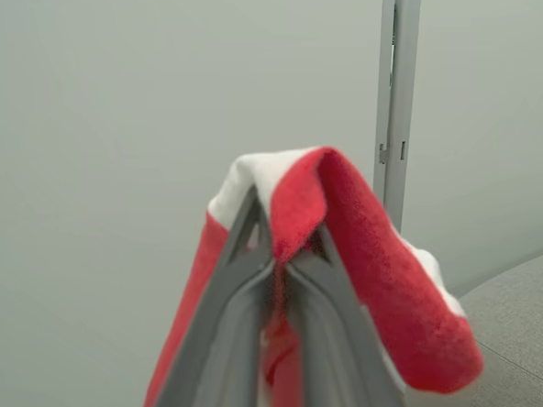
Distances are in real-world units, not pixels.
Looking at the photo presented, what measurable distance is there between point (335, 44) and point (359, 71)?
0.222ft

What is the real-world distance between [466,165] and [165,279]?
25.81 inches

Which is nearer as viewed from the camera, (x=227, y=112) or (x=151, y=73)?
(x=151, y=73)

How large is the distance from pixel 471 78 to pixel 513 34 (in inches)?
5.72

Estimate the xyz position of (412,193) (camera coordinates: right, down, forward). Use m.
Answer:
(0.274, -0.020, 0.872)

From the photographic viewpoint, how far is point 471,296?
25.18 inches

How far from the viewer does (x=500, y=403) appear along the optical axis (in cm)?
50.9

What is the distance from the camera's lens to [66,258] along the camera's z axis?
0.561 meters

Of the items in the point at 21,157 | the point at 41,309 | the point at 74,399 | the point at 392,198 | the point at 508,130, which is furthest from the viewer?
the point at 508,130

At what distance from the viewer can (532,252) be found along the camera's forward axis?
1190 millimetres

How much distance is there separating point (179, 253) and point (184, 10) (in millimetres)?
329

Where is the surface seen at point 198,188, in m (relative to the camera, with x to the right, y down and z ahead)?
(-0.101, -0.022, 0.628)

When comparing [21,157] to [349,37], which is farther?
[349,37]

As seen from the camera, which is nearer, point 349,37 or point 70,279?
point 70,279

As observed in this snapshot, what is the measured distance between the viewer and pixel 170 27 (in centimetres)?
53.5

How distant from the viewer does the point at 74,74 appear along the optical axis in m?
0.497

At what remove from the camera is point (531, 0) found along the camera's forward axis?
0.887 m

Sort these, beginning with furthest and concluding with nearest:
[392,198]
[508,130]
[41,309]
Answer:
[508,130]
[392,198]
[41,309]

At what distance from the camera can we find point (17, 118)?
481 mm

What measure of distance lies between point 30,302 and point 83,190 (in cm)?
15.6

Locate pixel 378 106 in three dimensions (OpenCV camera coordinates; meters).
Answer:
(0.186, -0.168, 0.764)

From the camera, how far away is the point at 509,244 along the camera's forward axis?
111.3 centimetres

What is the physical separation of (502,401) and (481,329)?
8.7cm
